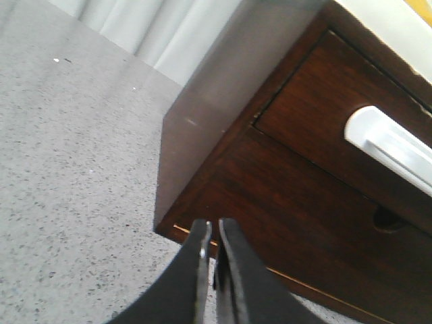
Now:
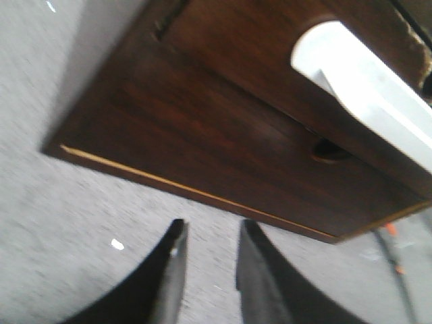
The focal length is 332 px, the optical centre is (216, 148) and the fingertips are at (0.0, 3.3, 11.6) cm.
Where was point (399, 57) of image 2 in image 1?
[420, 129]
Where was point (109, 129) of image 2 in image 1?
[210, 204]
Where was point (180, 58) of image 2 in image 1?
[267, 139]
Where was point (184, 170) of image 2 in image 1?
[266, 246]
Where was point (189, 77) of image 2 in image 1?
[272, 155]
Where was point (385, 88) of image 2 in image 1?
[417, 150]
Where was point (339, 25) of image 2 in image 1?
[374, 108]
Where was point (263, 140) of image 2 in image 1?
[330, 209]
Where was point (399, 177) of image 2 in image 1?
out of view
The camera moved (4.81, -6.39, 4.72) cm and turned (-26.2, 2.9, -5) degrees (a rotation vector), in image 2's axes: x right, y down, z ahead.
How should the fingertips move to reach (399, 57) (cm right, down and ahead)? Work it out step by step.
Match in image 1: (420, 129)
Lens distortion: small
With the camera's turn undone = (420, 129) rotated by (26.2, -2.9, 5) degrees = (430, -15)
Shift in y = -15 - 57 = -72 px
Pixels from centre = -15 - 148 = -163 px
Depth = (focal length * move down - pixels from centre * move ahead) / shift = (332 * (-6.39) - (-163) * 4.72) / (-72) = (-2121.48 - (-769.36)) / (-72) = -1352.12 / (-72) = 18.8 cm
Right of the camera ≈ 10.2 cm
Down from the camera ≈ -5.1 cm
From the fingertips = (right, down, depth) - fingertips = (10.2, -5.1, 18.8) - (0.0, 3.3, 11.6) = (10.2, -8.4, 7.2) cm
If I closed now, would that point be between the fingertips? no
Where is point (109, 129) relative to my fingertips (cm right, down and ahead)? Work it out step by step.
Match in image 1: (210, 204)
Lens distortion: small
With the camera's turn undone = (210, 204) rotated by (26.2, -2.9, 5) degrees = (194, 47)
Shift in x = 194 - 109 = 85 px
Pixels from centre = 194 - 216 = -22 px
Depth = (focal length * move right - pixels from centre * move ahead) / shift = (332 * 4.81 - (-22) * 4.72) / 85 = (1596.92 - (-103.84)) / 85 = 1700.76 / 85 = 20.0 cm
Right of the camera = (x - centre x) * depth / focal length = (109 - 216) * 20.0 / 332 = -6.4 cm
Down from the camera = (y - centre y) * depth / focal length = (129 - 148) * 20.0 / 332 = -1.1 cm
From the fingertips = (right, down, depth) - fingertips = (-6.4, -1.1, 20.0) - (0.0, 3.3, 11.6) = (-6.4, -4.4, 8.4) cm
If I closed now, would that point be between the fingertips? no
